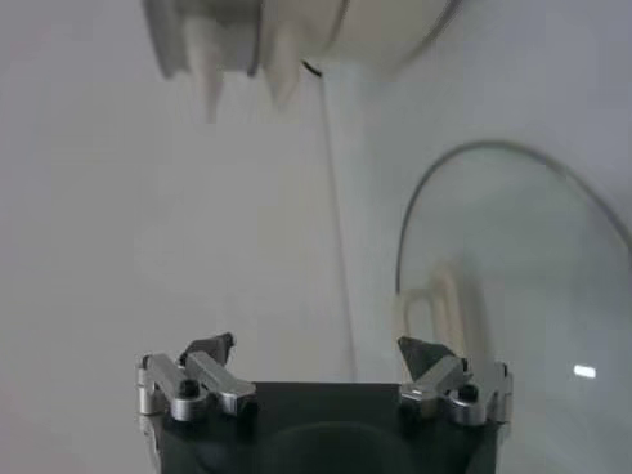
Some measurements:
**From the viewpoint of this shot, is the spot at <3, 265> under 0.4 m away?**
no

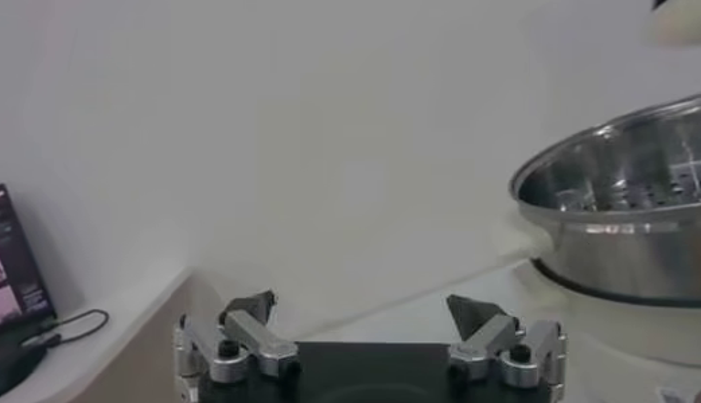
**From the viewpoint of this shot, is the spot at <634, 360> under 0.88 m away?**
yes

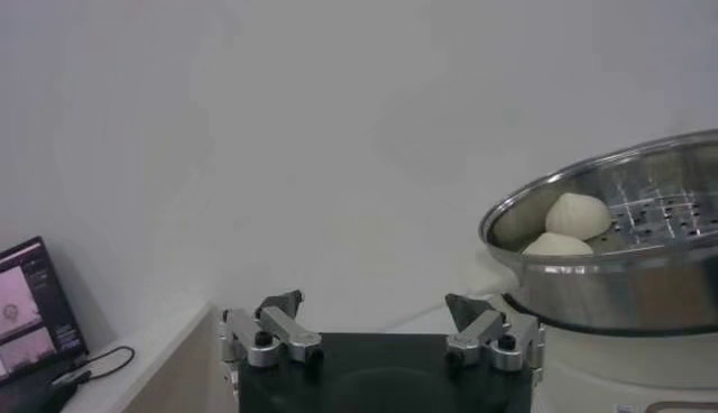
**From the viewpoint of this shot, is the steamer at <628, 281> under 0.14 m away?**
no

